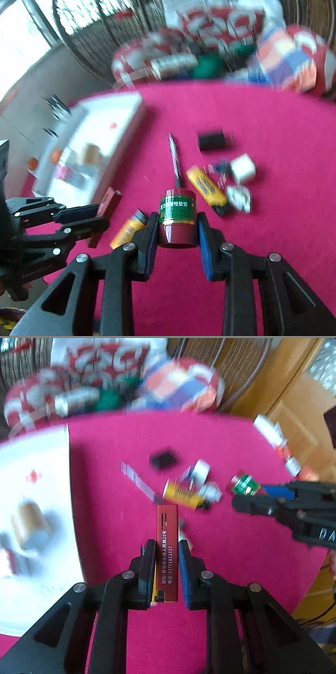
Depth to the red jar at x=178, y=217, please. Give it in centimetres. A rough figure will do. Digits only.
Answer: 11
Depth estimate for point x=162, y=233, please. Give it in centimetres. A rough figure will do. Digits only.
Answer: 10
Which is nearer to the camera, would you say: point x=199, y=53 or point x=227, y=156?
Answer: point x=227, y=156
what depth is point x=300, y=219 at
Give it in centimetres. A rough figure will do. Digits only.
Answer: 16
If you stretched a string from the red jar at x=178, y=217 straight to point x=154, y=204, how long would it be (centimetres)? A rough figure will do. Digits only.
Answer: 14
